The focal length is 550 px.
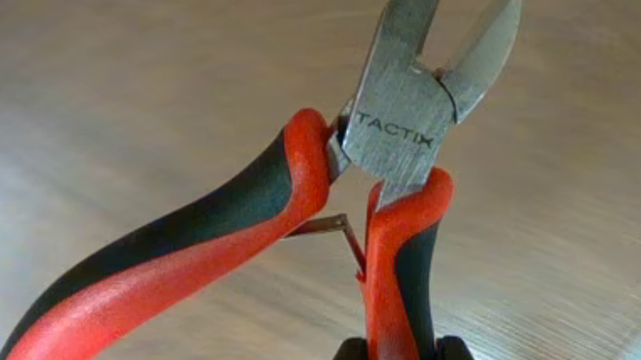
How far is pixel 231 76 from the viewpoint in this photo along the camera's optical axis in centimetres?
21.4

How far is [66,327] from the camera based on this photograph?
83 mm

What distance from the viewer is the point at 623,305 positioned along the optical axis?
8.95 inches

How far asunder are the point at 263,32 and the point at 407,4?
0.14 m

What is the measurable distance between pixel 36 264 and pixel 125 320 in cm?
18.1

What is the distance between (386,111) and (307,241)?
0.16 metres

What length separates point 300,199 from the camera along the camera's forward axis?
7.9 centimetres

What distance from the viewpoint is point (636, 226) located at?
0.22 m

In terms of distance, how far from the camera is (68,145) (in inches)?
8.93

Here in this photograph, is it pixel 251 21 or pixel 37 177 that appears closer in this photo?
pixel 251 21

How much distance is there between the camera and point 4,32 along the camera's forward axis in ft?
0.71

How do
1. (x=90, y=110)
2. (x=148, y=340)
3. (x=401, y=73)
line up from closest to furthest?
(x=401, y=73) < (x=90, y=110) < (x=148, y=340)

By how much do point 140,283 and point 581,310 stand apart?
209 millimetres

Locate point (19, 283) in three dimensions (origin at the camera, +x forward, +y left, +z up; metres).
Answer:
(0.246, 0.121, -0.042)

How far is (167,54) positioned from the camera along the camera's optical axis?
0.21 m

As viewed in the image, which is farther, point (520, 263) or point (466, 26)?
point (520, 263)

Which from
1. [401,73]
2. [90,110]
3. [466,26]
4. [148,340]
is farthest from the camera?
[148,340]

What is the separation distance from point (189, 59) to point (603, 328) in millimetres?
210

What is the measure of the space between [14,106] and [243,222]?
0.18m

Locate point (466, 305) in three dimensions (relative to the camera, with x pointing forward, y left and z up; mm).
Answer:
(233, -64, -55)

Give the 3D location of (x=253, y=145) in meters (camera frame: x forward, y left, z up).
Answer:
(0.221, 0.025, 0.014)

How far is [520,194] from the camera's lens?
0.712 feet

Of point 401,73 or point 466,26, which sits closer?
point 401,73
